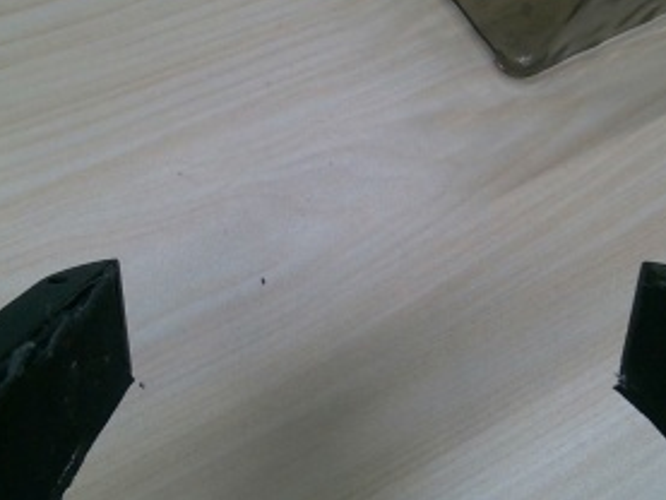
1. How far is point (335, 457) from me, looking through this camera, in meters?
Looks like 0.151 m.
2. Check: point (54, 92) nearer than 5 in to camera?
No
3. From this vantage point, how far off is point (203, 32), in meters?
Roughly 0.201 m.
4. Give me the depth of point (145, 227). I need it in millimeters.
Estimated at 173 mm.
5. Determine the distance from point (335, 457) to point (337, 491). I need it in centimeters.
Roughly 0.9 cm.
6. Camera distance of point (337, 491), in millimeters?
Its depth is about 147 mm.
